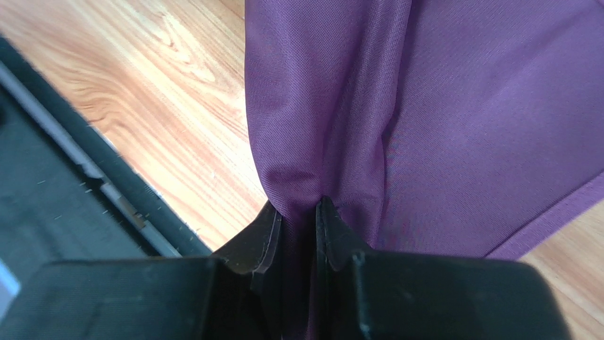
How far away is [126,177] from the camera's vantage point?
22.2 cm

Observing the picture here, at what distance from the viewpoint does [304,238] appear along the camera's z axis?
0.12 metres

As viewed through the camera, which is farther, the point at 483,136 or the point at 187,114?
the point at 187,114

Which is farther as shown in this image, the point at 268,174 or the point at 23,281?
the point at 23,281

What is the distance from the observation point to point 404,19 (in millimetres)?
129

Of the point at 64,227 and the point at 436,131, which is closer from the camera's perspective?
the point at 436,131

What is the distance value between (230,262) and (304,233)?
5.0 cm

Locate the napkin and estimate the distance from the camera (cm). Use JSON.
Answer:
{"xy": [299, 213], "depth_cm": 12.1}

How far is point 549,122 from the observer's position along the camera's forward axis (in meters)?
0.12

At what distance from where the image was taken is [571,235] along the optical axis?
12.4 cm

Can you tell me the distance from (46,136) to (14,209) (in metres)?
0.07

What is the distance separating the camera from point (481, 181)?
0.13 metres

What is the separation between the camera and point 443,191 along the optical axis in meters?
0.14

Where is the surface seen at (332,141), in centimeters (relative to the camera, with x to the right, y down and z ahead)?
(1.6, -1.3, 14.2)

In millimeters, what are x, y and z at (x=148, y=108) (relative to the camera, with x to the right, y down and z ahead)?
(-93, -37, 187)

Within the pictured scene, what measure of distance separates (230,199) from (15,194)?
7.50 inches

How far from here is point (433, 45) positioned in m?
0.13

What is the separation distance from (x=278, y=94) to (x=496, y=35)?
0.09 metres
